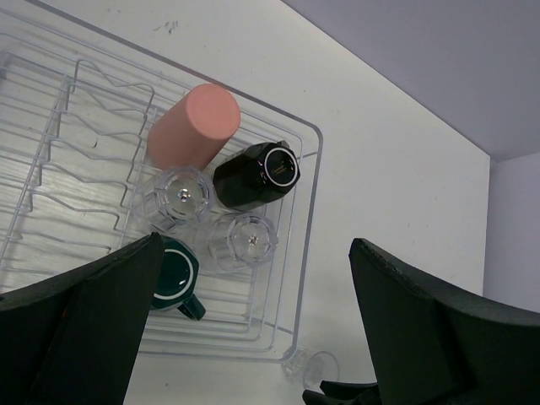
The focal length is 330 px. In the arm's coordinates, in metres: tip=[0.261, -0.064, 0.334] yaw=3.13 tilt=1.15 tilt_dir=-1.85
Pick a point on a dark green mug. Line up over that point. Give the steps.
Dark green mug: pixel (179, 273)
Going straight down, the gripper lands at: (135, 259)
Gap right in the image ≈ 0.019 m
Gap up in the image ≈ -0.017 m
Image right, in the arm's axes = (cos(yaw), sin(yaw)) = (cos(3.13), sin(3.13)) = (-1.000, 0.012)
Image up, in the arm's axes = (-sin(yaw), cos(yaw)) = (-0.012, -1.000)
Move = gap right * image right + gap up * image up = 0.019 * (-1.000, 0.012) + (-0.017) * (-0.012, -1.000) = (-0.019, 0.017) m
Goal = tip + move = (0.261, -0.064) + (-0.019, 0.017) = (0.242, -0.047) m
Distance to move = sqrt((-0.019)^2 + 0.017^2) = 0.025 m
Lined up before moving (within 0.02 m)? 0.025 >= 0.02, so no
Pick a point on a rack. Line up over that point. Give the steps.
Rack: pixel (81, 105)
Going straight down, the gripper lands at: (135, 259)
Gap right in the image ≈ -0.083 m
Gap up in the image ≈ 0.189 m
Image right, in the arm's axes = (cos(yaw), sin(yaw)) = (cos(3.13), sin(3.13)) = (-1.000, 0.012)
Image up, in the arm's axes = (-sin(yaw), cos(yaw)) = (-0.012, -1.000)
Move = gap right * image right + gap up * image up = -0.083 * (-1.000, 0.012) + 0.189 * (-0.012, -1.000) = (0.081, -0.190) m
Goal = tip + move = (0.261, -0.064) + (0.081, -0.190) = (0.342, -0.254) m
Distance to move = sqrt(0.081^2 + (-0.190)^2) = 0.207 m
Lined up before moving (within 0.02 m)? 0.207 >= 0.02, so no
